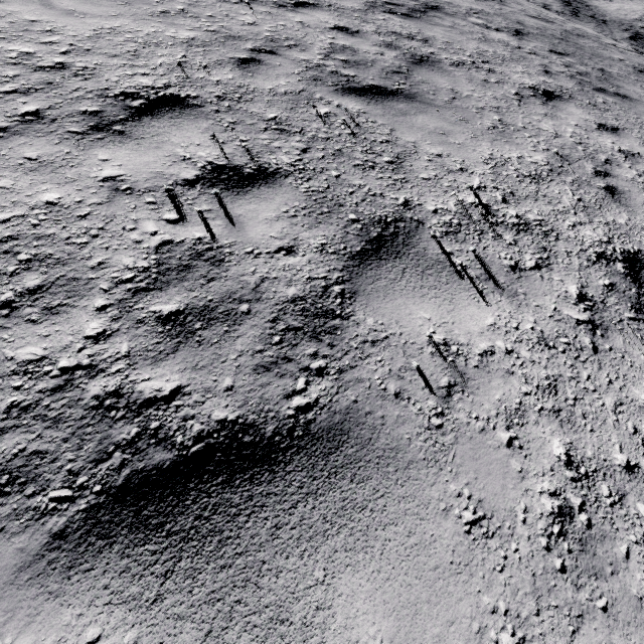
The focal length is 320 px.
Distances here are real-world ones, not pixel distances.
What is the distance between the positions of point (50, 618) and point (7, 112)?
2995 mm

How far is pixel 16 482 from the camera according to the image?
1.11 metres

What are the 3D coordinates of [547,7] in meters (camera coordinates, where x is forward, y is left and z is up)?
(51.72, -36.28, 50.51)

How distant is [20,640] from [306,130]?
334 cm

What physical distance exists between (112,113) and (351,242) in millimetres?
2078

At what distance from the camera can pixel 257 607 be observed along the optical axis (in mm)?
1051

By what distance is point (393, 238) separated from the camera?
228cm

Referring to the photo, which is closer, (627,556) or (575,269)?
(627,556)

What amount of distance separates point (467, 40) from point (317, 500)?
314 inches

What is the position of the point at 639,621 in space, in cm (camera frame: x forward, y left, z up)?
(123, -122, -115)

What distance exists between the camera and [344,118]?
3025 mm

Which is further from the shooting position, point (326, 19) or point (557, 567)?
point (326, 19)

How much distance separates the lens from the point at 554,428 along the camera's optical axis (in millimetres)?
1650

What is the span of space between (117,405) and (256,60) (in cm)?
377

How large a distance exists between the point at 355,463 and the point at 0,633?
1185 millimetres

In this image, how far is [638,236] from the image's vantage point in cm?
301

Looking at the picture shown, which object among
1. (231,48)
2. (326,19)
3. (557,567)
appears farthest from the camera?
(326,19)

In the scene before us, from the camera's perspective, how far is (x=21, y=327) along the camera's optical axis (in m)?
1.42

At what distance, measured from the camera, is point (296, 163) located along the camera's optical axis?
2551mm

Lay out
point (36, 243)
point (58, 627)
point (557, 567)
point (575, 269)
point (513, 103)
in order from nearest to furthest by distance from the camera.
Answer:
1. point (58, 627)
2. point (557, 567)
3. point (36, 243)
4. point (575, 269)
5. point (513, 103)

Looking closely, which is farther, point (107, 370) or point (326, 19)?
point (326, 19)

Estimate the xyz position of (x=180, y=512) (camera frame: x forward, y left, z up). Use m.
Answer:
(1.15, 0.51, -0.68)

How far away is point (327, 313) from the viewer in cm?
179
